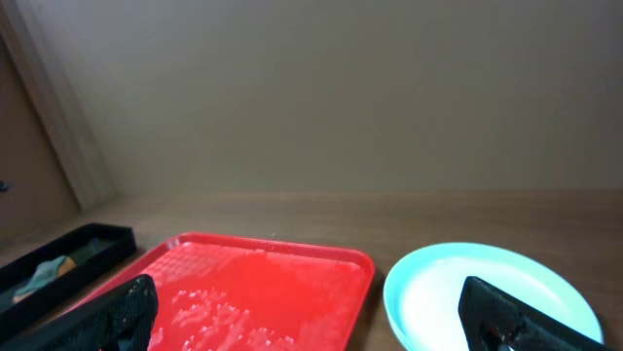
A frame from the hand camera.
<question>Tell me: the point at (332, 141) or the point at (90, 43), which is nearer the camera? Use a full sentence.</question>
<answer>Looking at the point at (332, 141) and the point at (90, 43), the camera sits closer to the point at (332, 141).</answer>
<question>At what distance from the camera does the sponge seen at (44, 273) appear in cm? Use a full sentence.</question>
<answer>The distance between the lens and the sponge seen at (44, 273) is 53.2 centimetres.</answer>
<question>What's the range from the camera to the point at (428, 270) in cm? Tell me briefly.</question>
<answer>The point at (428, 270) sits 37.7 centimetres from the camera.</answer>
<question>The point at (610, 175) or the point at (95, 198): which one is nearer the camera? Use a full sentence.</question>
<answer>When the point at (610, 175) and the point at (95, 198) are compared by distance to the camera, the closer is the point at (610, 175).</answer>
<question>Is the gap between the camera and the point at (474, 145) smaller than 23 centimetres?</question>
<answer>No.</answer>
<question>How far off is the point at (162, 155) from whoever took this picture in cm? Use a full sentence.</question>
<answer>The distance between the lens and the point at (162, 155) is 87.0 centimetres.</answer>
